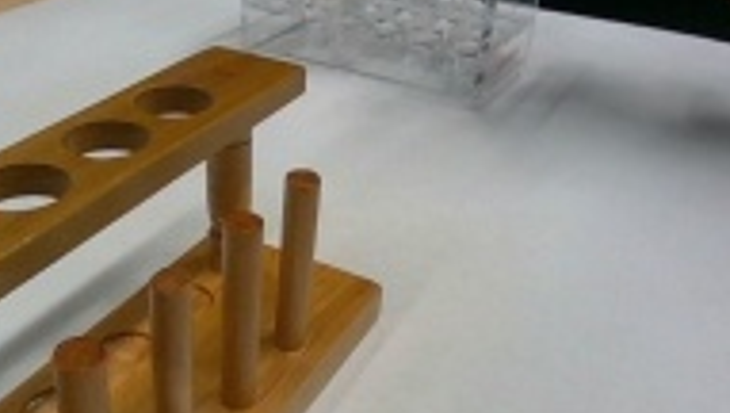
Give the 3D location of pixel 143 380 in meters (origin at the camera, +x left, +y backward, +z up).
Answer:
(0.063, -0.229, -0.049)

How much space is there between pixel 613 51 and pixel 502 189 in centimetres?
21.8

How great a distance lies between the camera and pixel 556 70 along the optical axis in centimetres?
51.9

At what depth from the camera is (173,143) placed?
20.5 cm

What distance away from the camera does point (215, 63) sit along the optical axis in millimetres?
254

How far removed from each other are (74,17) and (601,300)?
1.328ft

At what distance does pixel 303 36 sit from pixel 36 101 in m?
0.18

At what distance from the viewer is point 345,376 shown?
262 millimetres

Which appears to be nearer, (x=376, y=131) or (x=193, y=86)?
(x=193, y=86)

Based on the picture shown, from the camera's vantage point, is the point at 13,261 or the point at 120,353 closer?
the point at 13,261

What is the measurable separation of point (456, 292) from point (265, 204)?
0.308 ft

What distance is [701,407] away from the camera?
266 millimetres

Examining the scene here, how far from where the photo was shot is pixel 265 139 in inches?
16.00

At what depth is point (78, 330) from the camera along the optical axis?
26.8 cm

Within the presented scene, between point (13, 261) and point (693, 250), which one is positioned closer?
point (13, 261)

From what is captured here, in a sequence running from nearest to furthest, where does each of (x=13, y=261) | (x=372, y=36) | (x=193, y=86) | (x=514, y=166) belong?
(x=13, y=261) → (x=193, y=86) → (x=514, y=166) → (x=372, y=36)

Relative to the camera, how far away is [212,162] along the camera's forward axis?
0.26 meters

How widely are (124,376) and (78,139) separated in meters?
0.07

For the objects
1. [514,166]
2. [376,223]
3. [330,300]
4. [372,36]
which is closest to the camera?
[330,300]

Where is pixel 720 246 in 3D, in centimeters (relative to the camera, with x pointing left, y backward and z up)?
(-14.1, -35.2, -1.6)

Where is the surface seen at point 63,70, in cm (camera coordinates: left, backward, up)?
(17.6, -46.7, 7.9)

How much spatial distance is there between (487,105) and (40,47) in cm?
27.0

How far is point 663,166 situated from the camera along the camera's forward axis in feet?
1.36
